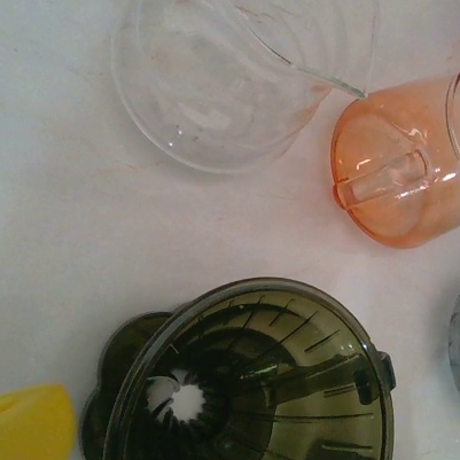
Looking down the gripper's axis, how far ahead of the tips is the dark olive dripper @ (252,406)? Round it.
0.08m.
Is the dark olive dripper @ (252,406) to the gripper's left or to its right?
Left.
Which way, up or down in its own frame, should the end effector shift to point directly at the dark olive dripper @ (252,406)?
Down.
